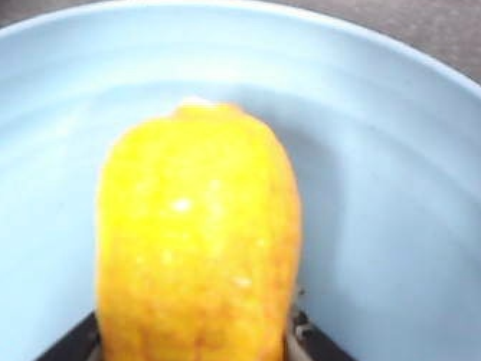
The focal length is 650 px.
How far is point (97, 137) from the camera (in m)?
0.152
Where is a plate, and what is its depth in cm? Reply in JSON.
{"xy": [442, 219], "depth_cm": 13.8}
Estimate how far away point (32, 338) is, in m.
0.146
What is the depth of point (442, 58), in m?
0.155
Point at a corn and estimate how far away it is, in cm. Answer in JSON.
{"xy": [196, 275], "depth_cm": 10.5}
